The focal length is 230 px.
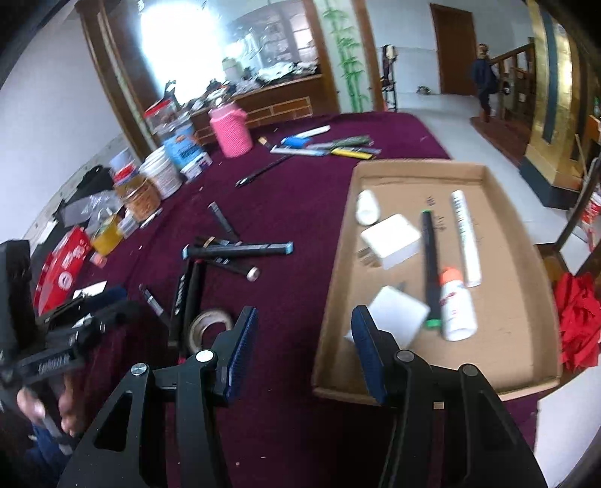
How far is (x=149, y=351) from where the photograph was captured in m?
0.23

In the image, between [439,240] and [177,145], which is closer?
[439,240]

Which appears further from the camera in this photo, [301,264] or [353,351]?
[301,264]

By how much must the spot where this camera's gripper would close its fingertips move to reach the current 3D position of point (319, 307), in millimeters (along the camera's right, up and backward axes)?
(16, -17, -95)

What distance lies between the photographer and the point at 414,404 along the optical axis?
2.01 inches

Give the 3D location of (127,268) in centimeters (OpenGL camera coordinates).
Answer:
(-33.8, -2.9, -35.3)

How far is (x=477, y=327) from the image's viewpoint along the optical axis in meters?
0.15

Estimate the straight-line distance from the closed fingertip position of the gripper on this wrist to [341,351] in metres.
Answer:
0.08

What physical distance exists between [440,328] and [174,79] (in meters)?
1.82

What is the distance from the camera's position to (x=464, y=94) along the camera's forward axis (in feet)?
9.40

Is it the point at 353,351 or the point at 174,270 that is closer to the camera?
the point at 353,351

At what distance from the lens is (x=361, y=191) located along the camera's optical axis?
30.8 cm

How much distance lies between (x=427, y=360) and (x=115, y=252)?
1.984ft

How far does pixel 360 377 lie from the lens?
16.6 cm

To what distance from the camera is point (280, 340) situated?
0.21 meters

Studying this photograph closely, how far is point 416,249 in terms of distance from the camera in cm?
21.6

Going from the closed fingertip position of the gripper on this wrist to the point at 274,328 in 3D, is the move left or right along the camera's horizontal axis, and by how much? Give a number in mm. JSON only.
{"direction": "left", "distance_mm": 28}

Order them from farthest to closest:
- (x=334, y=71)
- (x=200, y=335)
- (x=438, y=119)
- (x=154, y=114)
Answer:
(x=438, y=119)
(x=334, y=71)
(x=154, y=114)
(x=200, y=335)

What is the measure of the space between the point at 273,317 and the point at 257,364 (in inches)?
2.05

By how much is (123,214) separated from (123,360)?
0.47 m

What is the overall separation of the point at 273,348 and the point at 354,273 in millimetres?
111

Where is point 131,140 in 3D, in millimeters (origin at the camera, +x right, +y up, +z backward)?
(-1295, 857, -1239)

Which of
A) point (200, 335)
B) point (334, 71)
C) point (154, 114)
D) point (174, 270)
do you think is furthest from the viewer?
point (334, 71)

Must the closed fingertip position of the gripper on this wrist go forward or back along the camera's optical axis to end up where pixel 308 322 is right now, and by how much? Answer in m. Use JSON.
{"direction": "forward", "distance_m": 0.087}

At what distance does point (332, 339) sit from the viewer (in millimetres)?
178

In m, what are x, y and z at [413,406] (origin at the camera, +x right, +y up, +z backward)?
(0.032, -0.044, -0.050)

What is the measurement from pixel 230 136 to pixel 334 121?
28.0 cm
